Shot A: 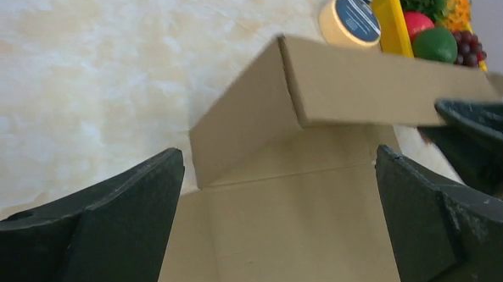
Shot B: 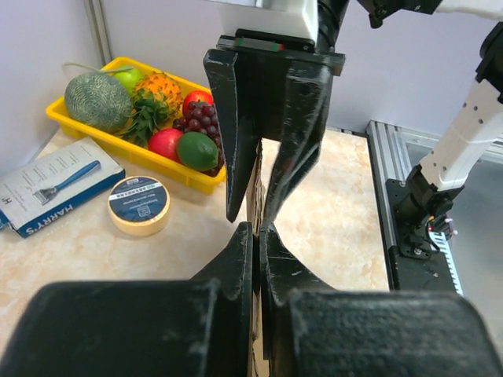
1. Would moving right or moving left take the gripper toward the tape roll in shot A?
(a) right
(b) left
(a)
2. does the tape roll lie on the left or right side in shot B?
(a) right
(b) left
(b)
